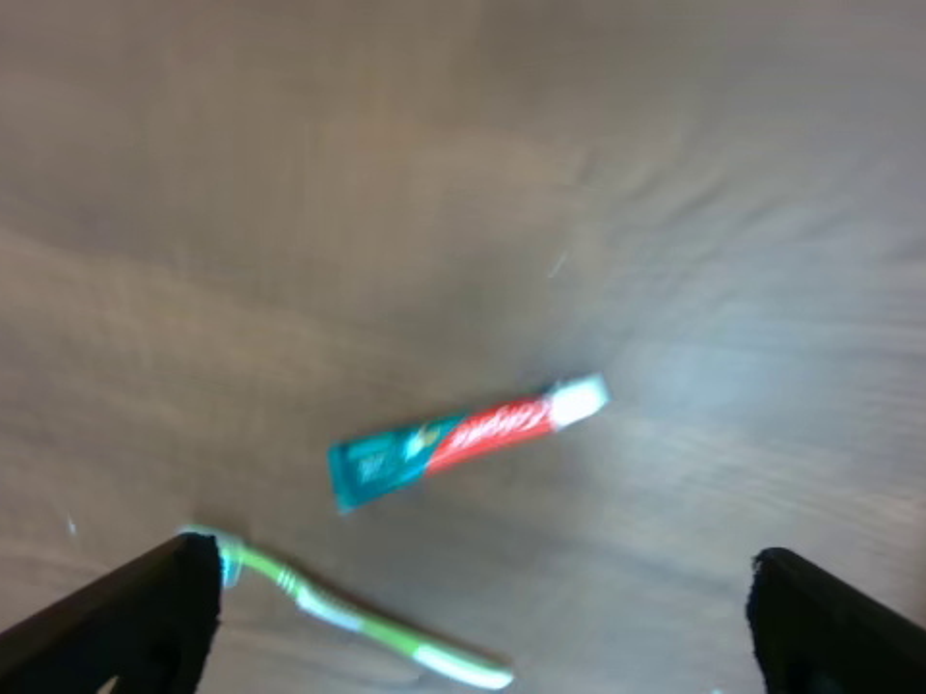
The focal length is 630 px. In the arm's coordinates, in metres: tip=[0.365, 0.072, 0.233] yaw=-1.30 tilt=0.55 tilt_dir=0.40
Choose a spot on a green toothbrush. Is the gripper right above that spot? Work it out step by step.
Green toothbrush: pixel (465, 666)
Where the gripper would land: (517, 449)
Gap right in the picture ≈ -0.026 m
Gap up in the picture ≈ -0.112 m
Picture right, in the arm's axes = (cos(yaw), sin(yaw)) = (cos(-1.30), sin(-1.30)) = (0.267, -0.964)
Picture up, in the arm's axes = (-sin(yaw), cos(yaw)) = (0.964, 0.267)
Move = gap right * picture right + gap up * picture up = -0.026 * (0.267, -0.964) + (-0.112) * (0.964, 0.267) = (-0.115, -0.005) m
Goal = tip + move = (0.365, 0.072) + (-0.115, -0.005) = (0.250, 0.067) m
Length of the move = sqrt((-0.115)^2 + (-0.005)^2) = 0.115 m
Lined up (within 0.02 m)? 0.115 >= 0.02, so no
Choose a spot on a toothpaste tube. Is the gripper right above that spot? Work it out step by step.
Toothpaste tube: pixel (379, 461)
Where the gripper would land: (517, 449)
Gap right in the picture ≈ -0.074 m
Gap up in the picture ≈ -0.006 m
Picture right, in the arm's axes = (cos(yaw), sin(yaw)) = (cos(-1.30), sin(-1.30)) = (0.267, -0.964)
Picture up, in the arm's axes = (-sin(yaw), cos(yaw)) = (0.964, 0.267)
Move = gap right * picture right + gap up * picture up = -0.074 * (0.267, -0.964) + (-0.006) * (0.964, 0.267) = (-0.026, 0.070) m
Goal = tip + move = (0.365, 0.072) + (-0.026, 0.070) = (0.339, 0.142) m
Length of the move = sqrt((-0.026)^2 + 0.070^2) = 0.075 m
Lined up (within 0.02 m)? 0.075 >= 0.02, so no
